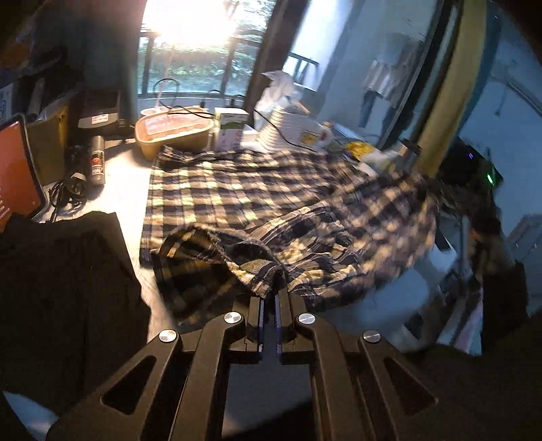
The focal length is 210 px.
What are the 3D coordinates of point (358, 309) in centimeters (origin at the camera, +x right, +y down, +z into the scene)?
(12.7, 12.2, 26.1)

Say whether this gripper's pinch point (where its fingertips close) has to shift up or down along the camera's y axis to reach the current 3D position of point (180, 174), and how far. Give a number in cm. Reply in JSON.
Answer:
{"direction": "up", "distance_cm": 12.6}

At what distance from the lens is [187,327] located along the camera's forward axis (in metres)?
0.171

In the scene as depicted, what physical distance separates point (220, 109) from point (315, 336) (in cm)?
44.3

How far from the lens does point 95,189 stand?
266 millimetres

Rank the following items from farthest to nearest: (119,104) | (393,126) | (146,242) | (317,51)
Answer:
1. (317,51)
2. (393,126)
3. (119,104)
4. (146,242)

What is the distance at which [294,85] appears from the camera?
1.634 ft

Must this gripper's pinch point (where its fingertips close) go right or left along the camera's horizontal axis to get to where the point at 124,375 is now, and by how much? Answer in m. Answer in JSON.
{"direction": "left", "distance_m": 0.046}

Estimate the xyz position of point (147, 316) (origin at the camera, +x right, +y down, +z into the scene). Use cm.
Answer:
(-12.9, 9.8, 17.9)

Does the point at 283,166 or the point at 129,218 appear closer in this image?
the point at 129,218

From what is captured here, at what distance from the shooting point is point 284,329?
0.250ft

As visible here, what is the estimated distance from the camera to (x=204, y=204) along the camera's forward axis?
31.4 cm

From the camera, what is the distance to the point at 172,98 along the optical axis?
4.908 ft

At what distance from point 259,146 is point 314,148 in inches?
6.82

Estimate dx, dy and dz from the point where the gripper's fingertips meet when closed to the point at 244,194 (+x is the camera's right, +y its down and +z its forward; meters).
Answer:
(-0.044, -0.087, 0.231)

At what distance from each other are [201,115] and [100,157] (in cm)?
22.9

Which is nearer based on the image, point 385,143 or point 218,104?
point 385,143

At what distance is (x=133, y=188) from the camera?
0.298 m

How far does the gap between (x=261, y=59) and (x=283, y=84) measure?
10.6 centimetres

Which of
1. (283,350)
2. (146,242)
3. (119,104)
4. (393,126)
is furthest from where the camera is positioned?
(393,126)

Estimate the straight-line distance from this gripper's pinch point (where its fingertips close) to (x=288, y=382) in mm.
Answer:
138

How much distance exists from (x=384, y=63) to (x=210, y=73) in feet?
5.246

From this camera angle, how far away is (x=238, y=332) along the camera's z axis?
75mm

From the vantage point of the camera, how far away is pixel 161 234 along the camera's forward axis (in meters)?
0.250

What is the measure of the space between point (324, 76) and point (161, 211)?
2.310 m

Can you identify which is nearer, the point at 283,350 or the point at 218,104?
the point at 283,350

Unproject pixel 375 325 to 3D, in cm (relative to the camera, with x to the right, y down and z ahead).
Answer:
(15.2, 14.5, 24.6)
